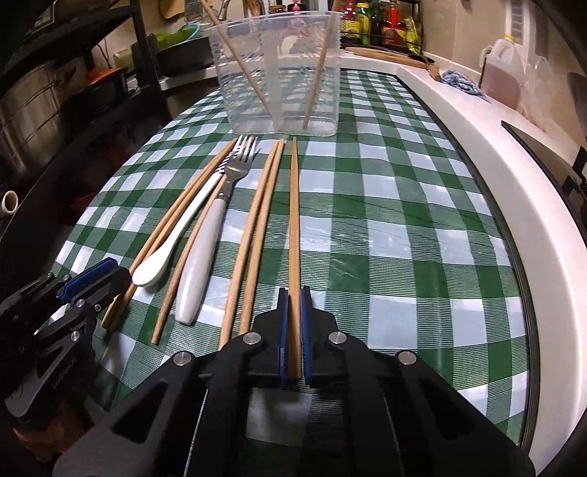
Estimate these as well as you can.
Q1. Point (430, 194) is less than 300 mm from camera, true?
A1. yes

Q2. I want to know how far point (262, 262) is from the camera. (in mm) Reply in plain English.
A2. From the lens, point (262, 262) is about 145 mm away.

Q3. Guess how far point (356, 80) is from the lens. (in mm) Reply in plain English.
A3. The estimated depth of point (356, 80) from the camera is 431 mm.

Q4. So how far away from us is point (146, 220) in this picture? (in mm) Reply in plain English.
A4. In camera coordinates, point (146, 220) has a depth of 180 mm.

Q5. Distance of point (221, 273) from camera < 200 mm?
A5. yes

